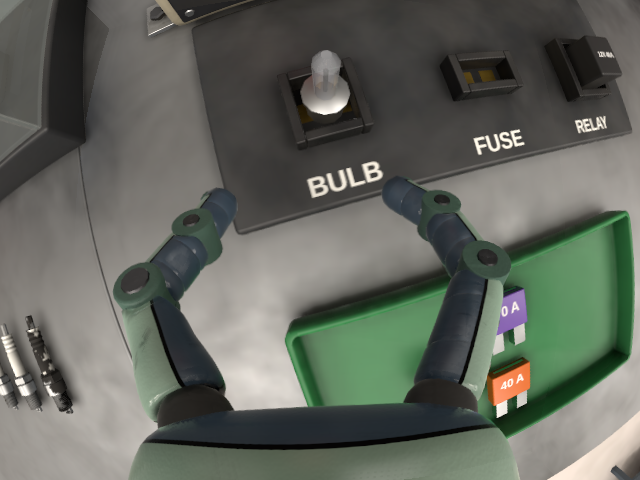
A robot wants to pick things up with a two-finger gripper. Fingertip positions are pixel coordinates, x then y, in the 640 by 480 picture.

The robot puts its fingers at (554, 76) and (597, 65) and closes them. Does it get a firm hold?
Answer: Yes

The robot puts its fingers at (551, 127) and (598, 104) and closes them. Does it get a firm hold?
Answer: No

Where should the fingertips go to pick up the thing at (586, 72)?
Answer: [[569, 35], [597, 107]]

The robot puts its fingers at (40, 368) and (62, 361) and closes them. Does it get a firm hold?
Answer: Yes

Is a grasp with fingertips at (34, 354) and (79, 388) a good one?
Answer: Yes

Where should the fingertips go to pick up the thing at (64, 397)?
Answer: [[37, 372], [65, 358]]

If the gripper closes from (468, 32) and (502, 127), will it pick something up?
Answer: Yes

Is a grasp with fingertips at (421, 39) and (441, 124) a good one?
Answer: No

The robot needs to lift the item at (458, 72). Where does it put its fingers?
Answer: [[463, 43], [493, 115]]

